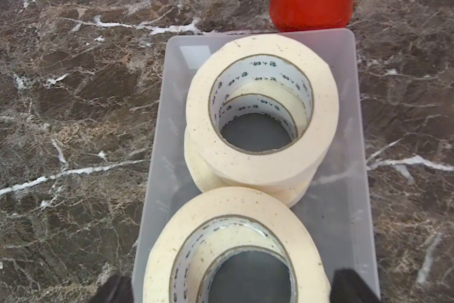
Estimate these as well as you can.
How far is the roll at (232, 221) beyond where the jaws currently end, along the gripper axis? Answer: about 10.5 cm
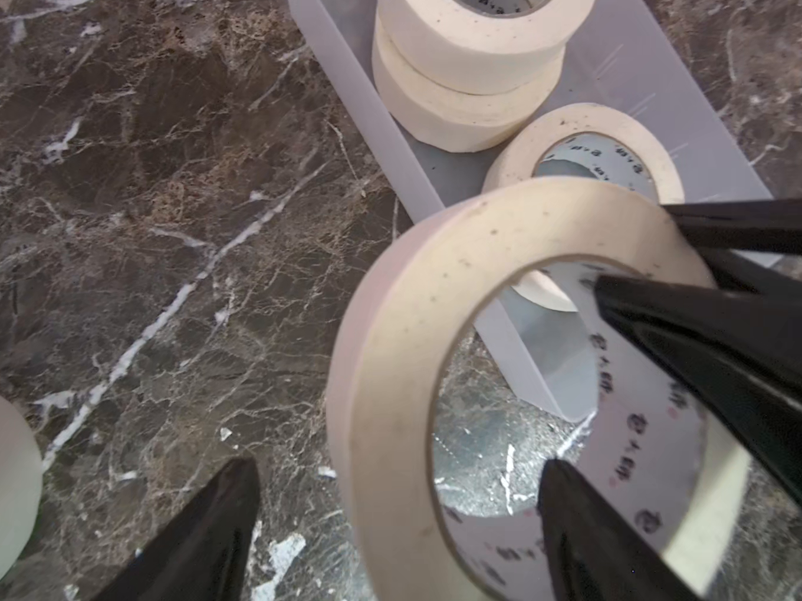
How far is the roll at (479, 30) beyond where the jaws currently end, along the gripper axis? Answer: about 15.5 cm
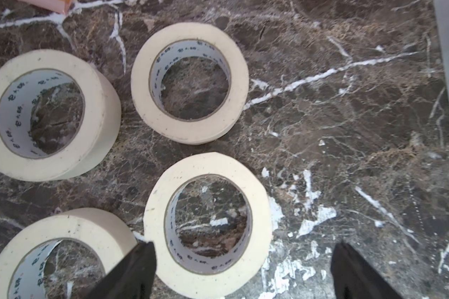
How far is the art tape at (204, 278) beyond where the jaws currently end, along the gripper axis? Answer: about 6.5 cm
